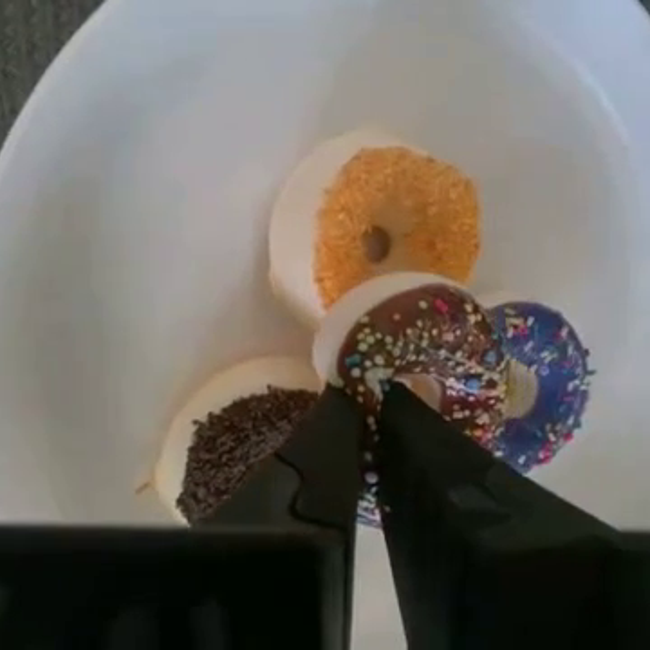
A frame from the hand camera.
Tallying items from right to left across the image, does the orange-topped donut at <394, 224> get tallied before the dark chocolate donut at <235, 443>?
Answer: Yes.
Would it be false to say the dark chocolate donut at <235, 443> is to the left of the orange-topped donut at <394, 224> from the camera's view?
Answer: No.
Would the blue donut at <542, 383> be right of centre in a horizontally flipped copy of this image?
Answer: No.
